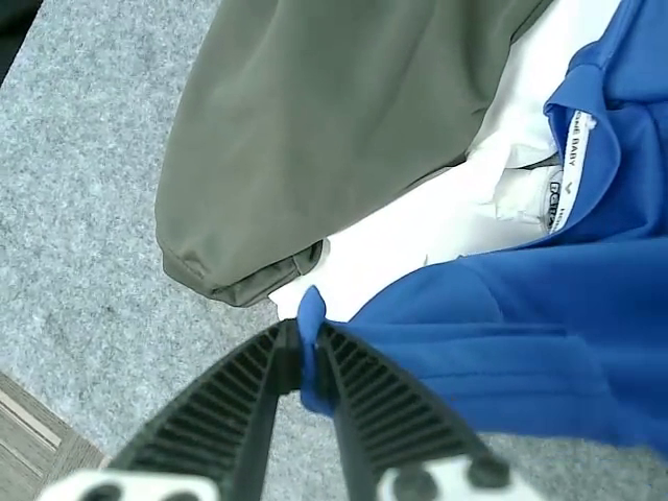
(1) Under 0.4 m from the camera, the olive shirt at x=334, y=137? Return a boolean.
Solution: true
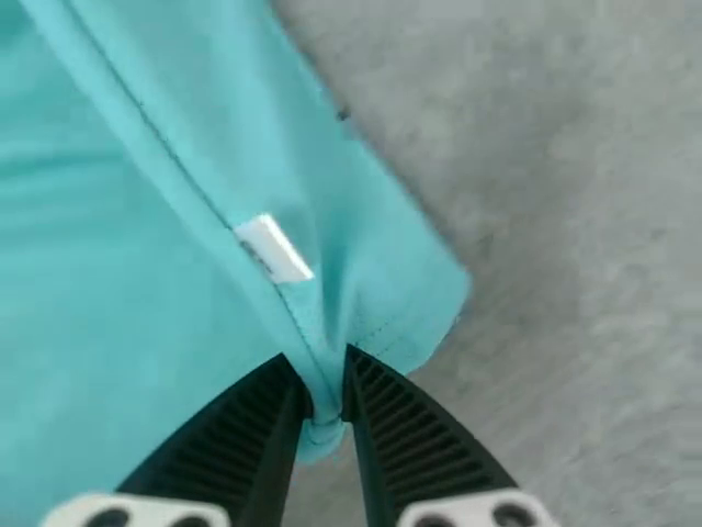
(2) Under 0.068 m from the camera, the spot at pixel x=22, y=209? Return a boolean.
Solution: false
